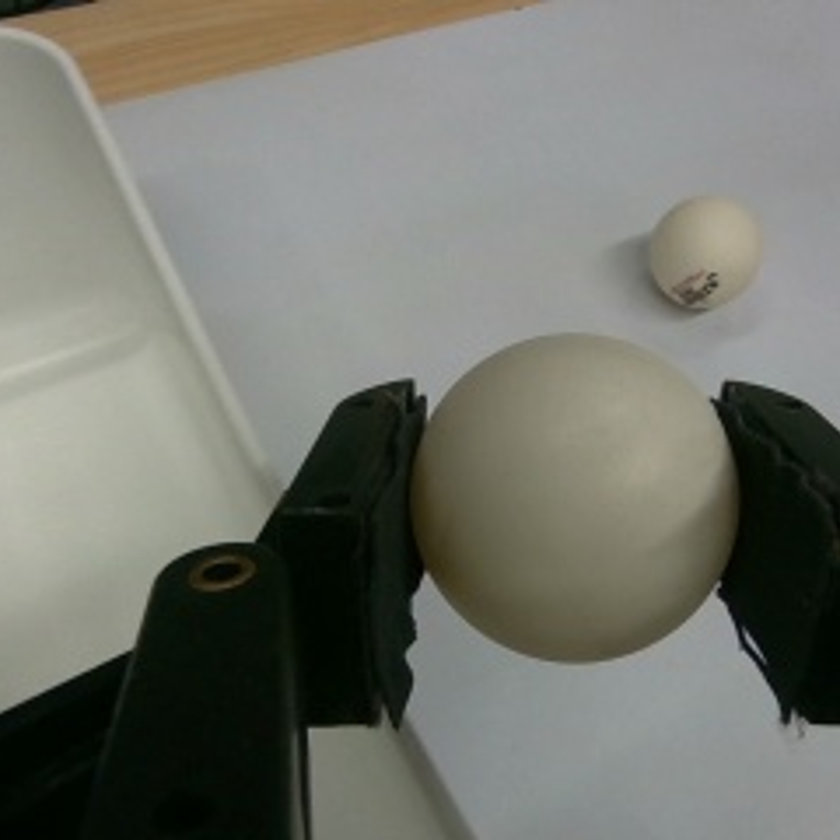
check: width of the white ball at pixel [705, 236] < 7.3cm?
Answer:
yes
If I'm looking through this camera, how far away is the white ball at pixel [705, 236]? Roughly is fine. Answer in a sentence.
Answer:
I'd say 26cm.
